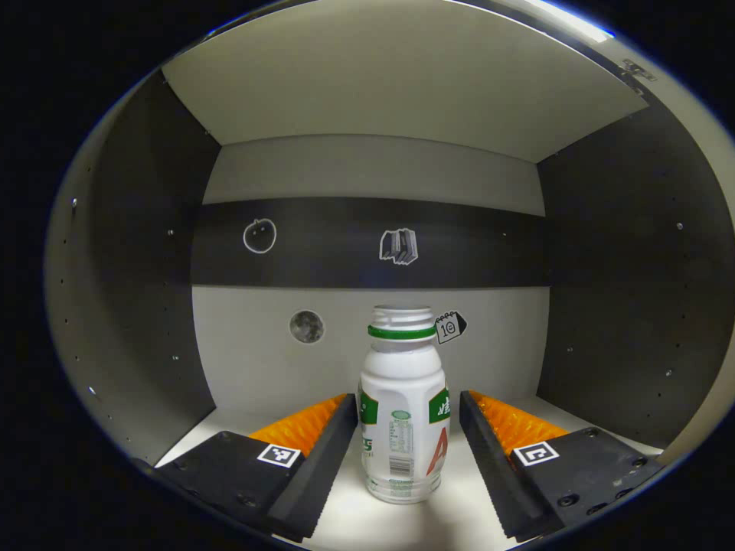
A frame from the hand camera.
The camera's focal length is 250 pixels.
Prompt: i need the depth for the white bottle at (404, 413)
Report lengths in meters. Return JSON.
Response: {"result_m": 0.114}

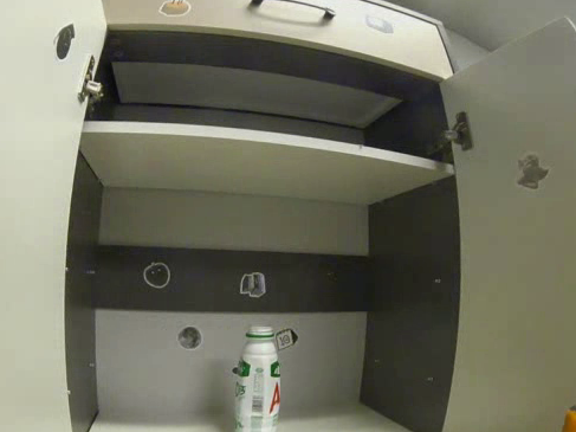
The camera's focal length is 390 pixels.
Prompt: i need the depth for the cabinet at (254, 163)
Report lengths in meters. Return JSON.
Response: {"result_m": 0.518}

